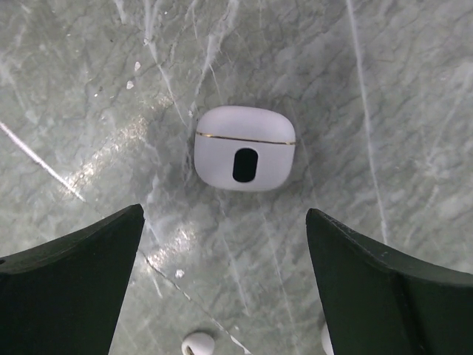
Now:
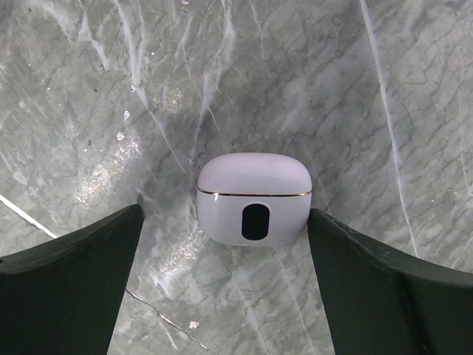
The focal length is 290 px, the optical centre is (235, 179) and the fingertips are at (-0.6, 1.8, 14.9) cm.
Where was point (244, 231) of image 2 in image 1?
[234, 172]
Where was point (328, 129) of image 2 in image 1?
[312, 95]
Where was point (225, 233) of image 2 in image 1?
[217, 176]
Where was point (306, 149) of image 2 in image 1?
[292, 110]
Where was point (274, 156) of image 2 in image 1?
[265, 111]
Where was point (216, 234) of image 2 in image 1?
[209, 176]
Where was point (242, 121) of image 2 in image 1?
[239, 81]
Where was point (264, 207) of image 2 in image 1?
[253, 152]
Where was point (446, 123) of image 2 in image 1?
[410, 98]
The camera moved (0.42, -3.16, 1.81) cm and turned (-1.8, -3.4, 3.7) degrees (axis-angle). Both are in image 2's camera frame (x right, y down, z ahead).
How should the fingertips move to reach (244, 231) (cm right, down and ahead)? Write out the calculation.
Match in image 1: (234, 172)
Lens distortion: small
Corrected for the turn = (234, 172) rotated by (1.8, 3.4, -3.7) degrees = (250, 162)
Disparity in y = 162 - 231 = -69 px
Pixels from centre = 162 - 179 = -17 px
Depth = (focal length * move down - pixels from centre * move ahead) / disparity = (290 * (-3.16) - (-17) * 1.81) / (-69) = (-916.4 - (-30.77)) / (-69) = -885.63 / (-69) = 12.8 cm
Right of the camera = (x - centre x) * depth / focal length = (244 - 235) * 12.8 / 290 = 0.4 cm
Down from the camera = (y - centre y) * depth / focal length = (231 - 179) * 12.8 / 290 = 2.3 cm
Offset = (right, down, depth) - fingertips = (0.4, 2.3, 12.8) - (-0.6, 1.8, 14.9) = (1.0, 0.5, -2.1) cm
Is that point where the fingertips would close? maybe
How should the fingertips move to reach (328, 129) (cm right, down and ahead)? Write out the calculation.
Match in image 1: (312, 95)
Lens distortion: small
Corrected for the turn = (312, 95) rotated by (1.8, 3.4, -3.7) degrees = (326, 78)
Disparity in y = 78 - 129 = -51 px
Pixels from centre = 78 - 179 = -101 px
Depth = (focal length * move down - pixels from centre * move ahead) / disparity = (290 * (-3.16) - (-101) * 1.81) / (-51) = (-916.4 - (-182.81)) / (-51) = -733.59 / (-51) = 14.4 cm
Right of the camera = (x - centre x) * depth / focal length = (328 - 235) * 14.4 / 290 = 4.6 cm
Down from the camera = (y - centre y) * depth / focal length = (129 - 179) * 14.4 / 290 = -2.5 cm
Offset = (right, down, depth) - fingertips = (4.6, -2.5, 14.4) - (-0.6, 1.8, 14.9) = (5.2, -4.3, -0.5) cm
Is that point where the fingertips would close? no
